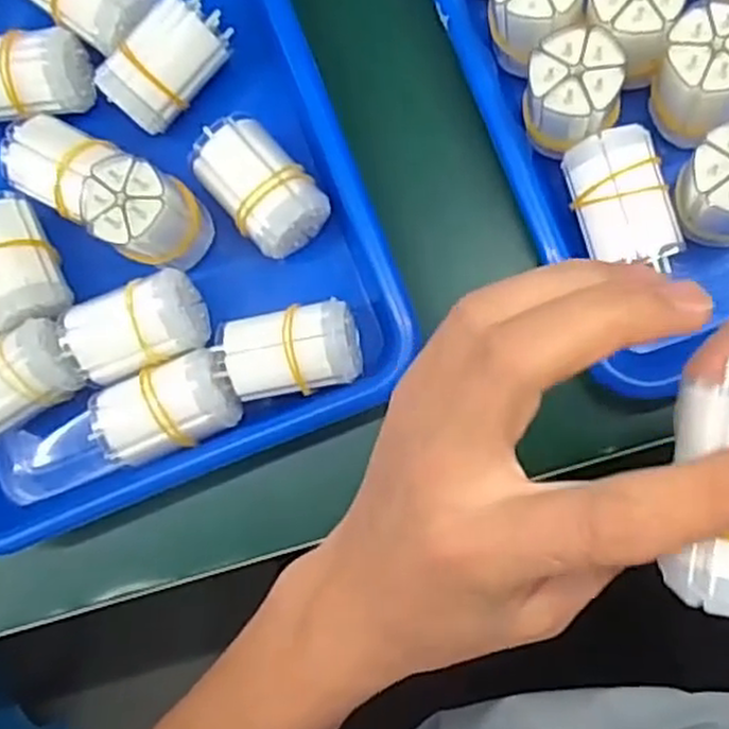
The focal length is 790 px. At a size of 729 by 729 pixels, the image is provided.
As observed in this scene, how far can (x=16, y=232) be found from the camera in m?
0.40

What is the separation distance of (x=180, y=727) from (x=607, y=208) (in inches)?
10.83

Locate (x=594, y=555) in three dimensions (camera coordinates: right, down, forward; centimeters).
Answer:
(5.6, 4.5, 18.2)

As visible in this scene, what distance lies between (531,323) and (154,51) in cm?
26.5

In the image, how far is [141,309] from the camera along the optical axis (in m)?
0.36

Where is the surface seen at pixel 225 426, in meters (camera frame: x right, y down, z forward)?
(-0.061, 0.028, 0.373)

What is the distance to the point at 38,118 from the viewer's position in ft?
1.29

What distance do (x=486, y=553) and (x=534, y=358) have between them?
5.3cm

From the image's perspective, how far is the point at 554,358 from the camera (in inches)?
7.36

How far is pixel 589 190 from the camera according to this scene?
0.33m

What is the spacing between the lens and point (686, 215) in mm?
337

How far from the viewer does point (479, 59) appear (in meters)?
0.35

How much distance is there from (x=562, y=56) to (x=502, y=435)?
0.19 m

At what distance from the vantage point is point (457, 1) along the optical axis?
0.36m

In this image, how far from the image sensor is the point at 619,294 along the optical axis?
0.19 meters

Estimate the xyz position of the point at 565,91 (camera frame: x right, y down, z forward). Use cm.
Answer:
(8.4, -11.1, 31.4)
